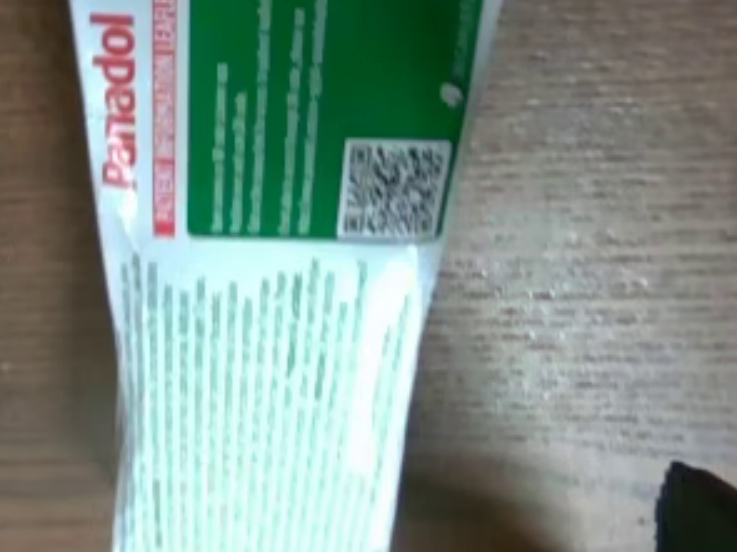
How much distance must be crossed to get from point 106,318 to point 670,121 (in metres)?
0.102

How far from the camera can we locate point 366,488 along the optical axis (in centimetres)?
13.3

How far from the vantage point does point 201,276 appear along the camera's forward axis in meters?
0.107

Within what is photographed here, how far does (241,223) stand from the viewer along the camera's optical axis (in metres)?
0.104

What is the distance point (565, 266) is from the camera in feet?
0.494

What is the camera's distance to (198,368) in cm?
11.6

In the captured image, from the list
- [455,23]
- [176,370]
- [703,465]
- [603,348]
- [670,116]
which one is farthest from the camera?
[703,465]

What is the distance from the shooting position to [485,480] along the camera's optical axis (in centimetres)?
17.9

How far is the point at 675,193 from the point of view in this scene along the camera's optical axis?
0.145m

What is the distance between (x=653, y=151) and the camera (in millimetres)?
140

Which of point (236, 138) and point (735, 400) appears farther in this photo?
point (735, 400)

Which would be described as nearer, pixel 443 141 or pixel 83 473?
pixel 443 141

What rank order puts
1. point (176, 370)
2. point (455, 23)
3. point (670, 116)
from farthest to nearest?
point (670, 116)
point (176, 370)
point (455, 23)

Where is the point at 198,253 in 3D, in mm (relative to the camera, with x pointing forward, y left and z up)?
(105, 23, 3)

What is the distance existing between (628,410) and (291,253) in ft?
0.307

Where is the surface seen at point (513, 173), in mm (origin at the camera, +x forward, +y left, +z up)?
(139, -23, 17)

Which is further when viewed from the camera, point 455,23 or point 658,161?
point 658,161

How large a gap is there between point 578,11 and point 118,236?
0.076 meters

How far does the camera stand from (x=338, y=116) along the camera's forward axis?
0.098 m

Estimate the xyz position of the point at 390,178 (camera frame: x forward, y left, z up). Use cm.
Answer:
(10.4, -0.2, 1.2)

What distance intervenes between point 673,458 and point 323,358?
9.7 cm

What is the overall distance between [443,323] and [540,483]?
0.160ft
